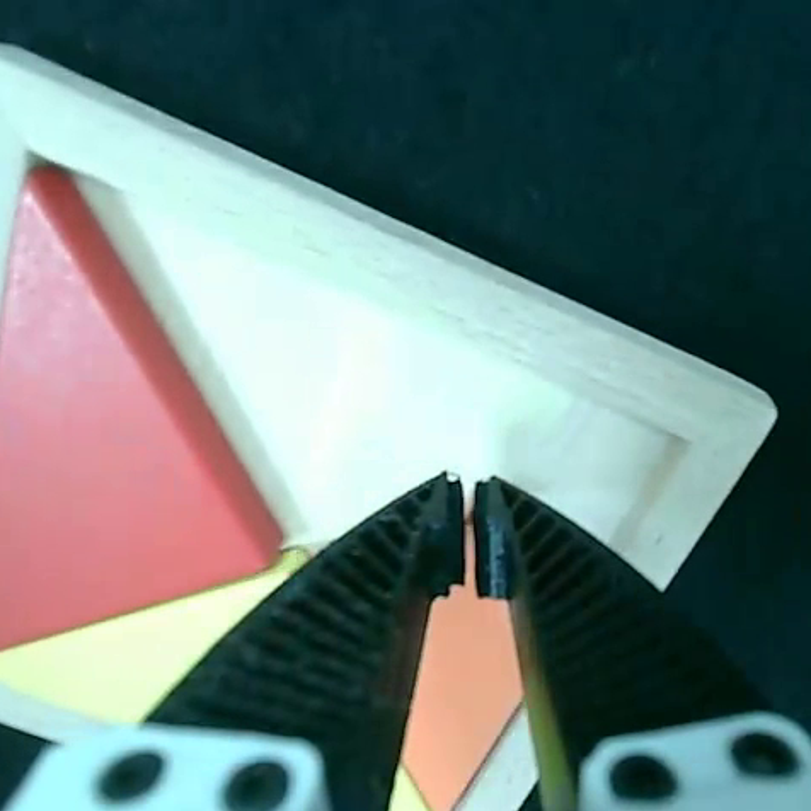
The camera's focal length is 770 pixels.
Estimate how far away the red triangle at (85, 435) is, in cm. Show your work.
True size ≈ 7.5 cm
Opposite edges: (19, 207), (136, 607)
Apparent size = sqrt((136 - 19)^2 + (607 - 207)^2) = 417 px
Depth = focal length * true size / apparent size = 770 * 7.5 / 417 = 13.8 cm
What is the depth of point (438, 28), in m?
0.106
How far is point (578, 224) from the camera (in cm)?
11.6
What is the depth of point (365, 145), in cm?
11.4
